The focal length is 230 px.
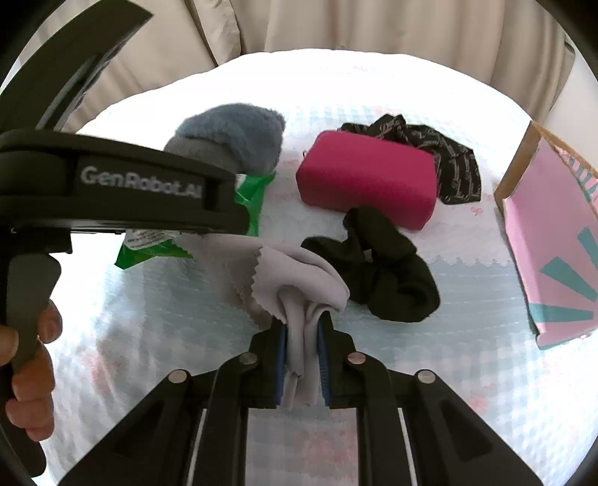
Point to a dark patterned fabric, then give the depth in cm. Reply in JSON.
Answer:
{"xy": [449, 157], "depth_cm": 15.8}

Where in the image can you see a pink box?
(553, 243)

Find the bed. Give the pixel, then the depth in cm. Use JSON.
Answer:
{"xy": [467, 374], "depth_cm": 9.8}

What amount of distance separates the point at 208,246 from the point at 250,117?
0.095 m

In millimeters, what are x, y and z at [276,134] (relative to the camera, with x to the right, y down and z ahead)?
(-16, -83, 147)

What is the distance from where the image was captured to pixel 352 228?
13.4 cm

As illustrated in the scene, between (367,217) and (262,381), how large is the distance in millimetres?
104

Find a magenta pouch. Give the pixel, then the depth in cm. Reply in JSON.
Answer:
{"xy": [366, 176], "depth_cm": 13.5}

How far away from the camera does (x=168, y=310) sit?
0.133 m

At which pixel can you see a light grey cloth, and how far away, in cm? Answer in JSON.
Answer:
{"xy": [295, 295], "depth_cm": 10.5}

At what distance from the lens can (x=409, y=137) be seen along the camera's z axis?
0.532ft

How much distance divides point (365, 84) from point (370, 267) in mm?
306

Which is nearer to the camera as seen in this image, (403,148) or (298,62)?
(403,148)

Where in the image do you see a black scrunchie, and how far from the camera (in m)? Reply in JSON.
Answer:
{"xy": [381, 269], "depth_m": 0.122}

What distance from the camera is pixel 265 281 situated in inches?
3.89

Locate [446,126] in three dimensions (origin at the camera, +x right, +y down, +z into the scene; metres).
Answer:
(0.185, -0.157, 0.212)

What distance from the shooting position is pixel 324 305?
0.108m

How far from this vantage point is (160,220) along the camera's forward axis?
6.2 centimetres

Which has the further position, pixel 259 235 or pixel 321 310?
pixel 259 235

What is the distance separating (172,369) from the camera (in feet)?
0.371

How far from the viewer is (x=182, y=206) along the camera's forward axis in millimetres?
69

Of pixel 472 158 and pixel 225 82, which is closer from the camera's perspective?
pixel 472 158

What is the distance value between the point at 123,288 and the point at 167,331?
0.059 metres
